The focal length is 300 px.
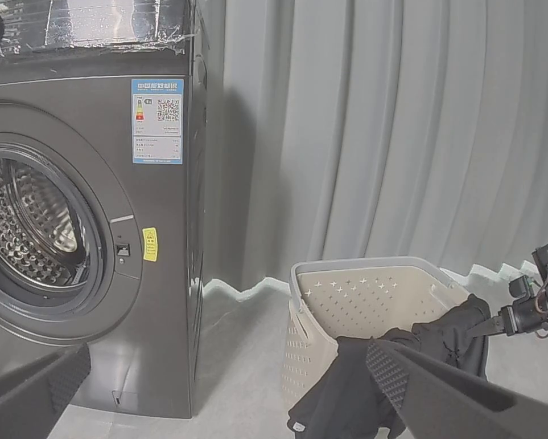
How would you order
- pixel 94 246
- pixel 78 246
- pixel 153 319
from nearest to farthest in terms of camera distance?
1. pixel 94 246
2. pixel 153 319
3. pixel 78 246

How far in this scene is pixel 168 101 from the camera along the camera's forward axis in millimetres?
333

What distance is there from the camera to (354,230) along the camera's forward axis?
109.9 cm

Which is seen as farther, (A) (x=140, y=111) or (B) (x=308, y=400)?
(B) (x=308, y=400)

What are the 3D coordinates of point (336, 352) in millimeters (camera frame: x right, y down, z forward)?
(101, 207, 449)

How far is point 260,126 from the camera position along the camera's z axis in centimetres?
87.4

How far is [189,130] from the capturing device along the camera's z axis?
0.359 metres

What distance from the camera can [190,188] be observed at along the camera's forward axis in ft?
1.374

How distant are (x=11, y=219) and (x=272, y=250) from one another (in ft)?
2.870

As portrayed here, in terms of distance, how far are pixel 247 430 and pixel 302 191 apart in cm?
73.8

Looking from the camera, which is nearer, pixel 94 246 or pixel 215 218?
pixel 94 246

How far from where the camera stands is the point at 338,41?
0.816 meters

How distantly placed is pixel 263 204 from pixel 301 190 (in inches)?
5.53

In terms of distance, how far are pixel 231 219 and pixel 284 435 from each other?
0.665 m

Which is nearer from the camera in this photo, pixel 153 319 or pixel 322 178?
pixel 153 319

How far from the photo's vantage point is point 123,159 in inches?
13.84

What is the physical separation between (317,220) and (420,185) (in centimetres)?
42.0

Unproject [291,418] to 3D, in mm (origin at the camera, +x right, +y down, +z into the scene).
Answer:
(45, 391, 532)

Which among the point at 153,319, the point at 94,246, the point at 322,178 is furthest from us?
the point at 322,178

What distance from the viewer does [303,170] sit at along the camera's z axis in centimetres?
100.5

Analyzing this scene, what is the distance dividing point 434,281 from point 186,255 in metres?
0.602

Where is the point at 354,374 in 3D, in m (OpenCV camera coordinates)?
(0.132, 0.243, 0.440)

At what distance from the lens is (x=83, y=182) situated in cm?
36.4
